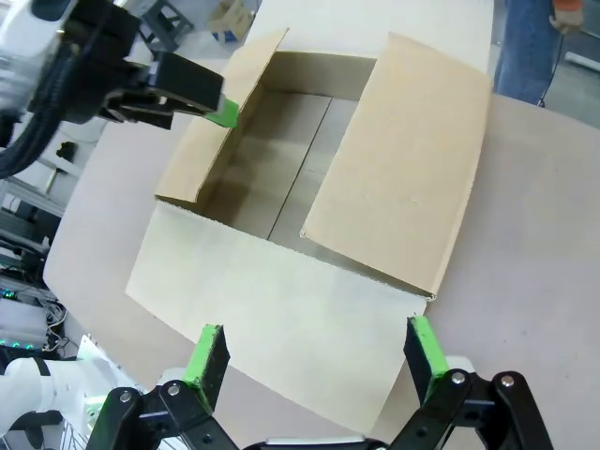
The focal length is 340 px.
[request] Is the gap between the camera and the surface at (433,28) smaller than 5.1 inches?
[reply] no
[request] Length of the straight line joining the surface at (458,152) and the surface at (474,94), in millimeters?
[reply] I get 70 millimeters.
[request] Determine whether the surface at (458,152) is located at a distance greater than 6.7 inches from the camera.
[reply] yes
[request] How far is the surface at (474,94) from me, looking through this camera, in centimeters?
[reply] About 27.3 centimeters from the camera.
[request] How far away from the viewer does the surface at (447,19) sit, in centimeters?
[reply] Somewhere near 31.4 centimeters.
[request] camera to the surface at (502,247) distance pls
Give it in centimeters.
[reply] 32.6 centimeters, roughly.
